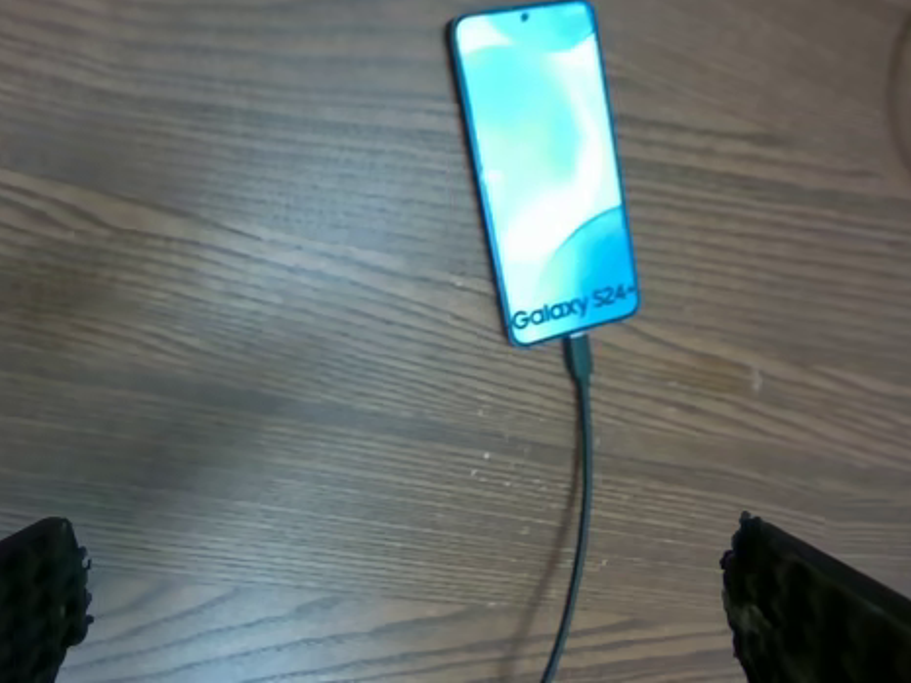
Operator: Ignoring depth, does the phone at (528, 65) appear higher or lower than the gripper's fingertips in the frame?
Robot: Higher
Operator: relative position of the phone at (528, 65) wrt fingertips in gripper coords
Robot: Right: 6.6cm, up: 5.3cm, forward: 25.1cm
